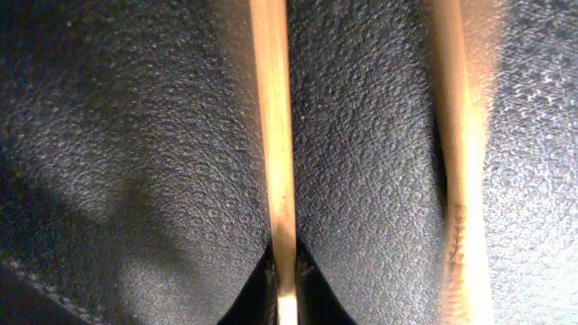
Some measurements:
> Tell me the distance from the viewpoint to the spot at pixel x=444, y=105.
That's 2.9 inches.
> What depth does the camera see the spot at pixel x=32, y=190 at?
3.3 inches, roughly.
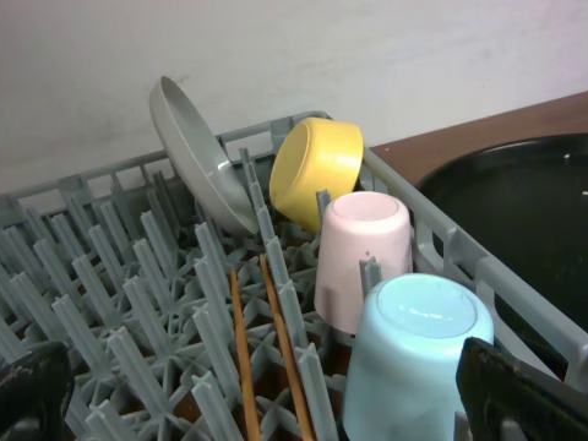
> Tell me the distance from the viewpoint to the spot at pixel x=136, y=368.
That's 9.5 inches.
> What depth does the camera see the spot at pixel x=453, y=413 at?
6.8 inches, roughly.
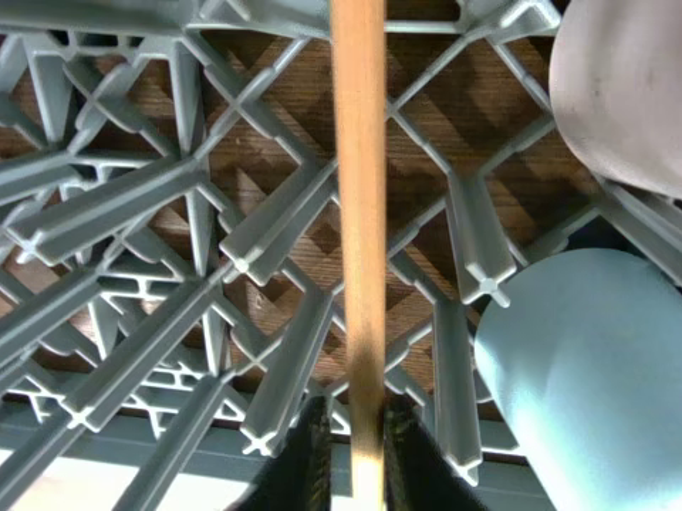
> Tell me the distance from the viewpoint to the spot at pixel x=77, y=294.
That's 7.9 inches.
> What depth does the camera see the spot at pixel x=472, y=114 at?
6.6 inches, roughly.
